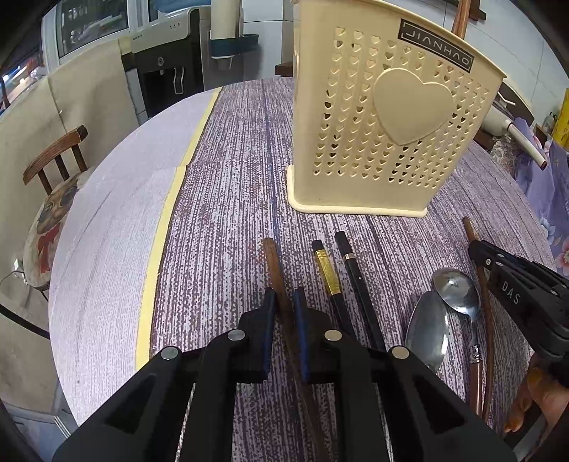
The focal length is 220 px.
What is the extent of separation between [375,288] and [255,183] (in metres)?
0.129

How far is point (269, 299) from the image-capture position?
10.7cm

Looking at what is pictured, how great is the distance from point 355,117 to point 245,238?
0.348 feet

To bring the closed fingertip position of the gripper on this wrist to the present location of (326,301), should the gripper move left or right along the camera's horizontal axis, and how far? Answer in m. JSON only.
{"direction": "right", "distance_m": 0.025}

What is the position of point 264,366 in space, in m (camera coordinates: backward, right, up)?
(-0.064, -0.007, -0.043)

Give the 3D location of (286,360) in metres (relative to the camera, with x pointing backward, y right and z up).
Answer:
(-0.107, 0.001, -0.067)

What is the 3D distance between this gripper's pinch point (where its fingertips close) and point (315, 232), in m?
0.052

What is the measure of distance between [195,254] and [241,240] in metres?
0.035

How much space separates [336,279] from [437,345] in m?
0.078

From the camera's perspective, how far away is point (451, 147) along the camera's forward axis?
110 mm

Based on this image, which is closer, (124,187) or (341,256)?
(341,256)

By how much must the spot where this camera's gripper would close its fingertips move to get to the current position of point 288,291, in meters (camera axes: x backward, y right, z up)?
(0.000, 0.002, 0.002)

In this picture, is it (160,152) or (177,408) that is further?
(160,152)

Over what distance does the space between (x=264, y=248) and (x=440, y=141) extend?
0.144 metres

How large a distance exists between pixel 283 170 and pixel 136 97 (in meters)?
0.844

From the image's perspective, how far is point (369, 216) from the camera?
0.170 metres

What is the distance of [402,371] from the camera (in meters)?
0.053

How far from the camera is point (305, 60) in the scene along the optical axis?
78 millimetres

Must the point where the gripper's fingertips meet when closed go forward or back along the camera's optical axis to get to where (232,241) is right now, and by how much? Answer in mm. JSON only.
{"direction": "forward", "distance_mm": 19}

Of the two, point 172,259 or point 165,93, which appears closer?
point 172,259

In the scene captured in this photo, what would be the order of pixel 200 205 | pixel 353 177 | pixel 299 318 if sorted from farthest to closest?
pixel 200 205, pixel 353 177, pixel 299 318

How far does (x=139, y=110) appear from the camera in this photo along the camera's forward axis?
619 mm

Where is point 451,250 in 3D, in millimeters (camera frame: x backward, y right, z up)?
(-153, 149, -11)

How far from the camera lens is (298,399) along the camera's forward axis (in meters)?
0.094

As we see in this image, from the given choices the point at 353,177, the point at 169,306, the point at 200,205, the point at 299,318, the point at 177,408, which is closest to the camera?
the point at 177,408

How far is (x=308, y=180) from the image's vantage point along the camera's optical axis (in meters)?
0.146

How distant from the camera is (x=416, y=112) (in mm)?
93
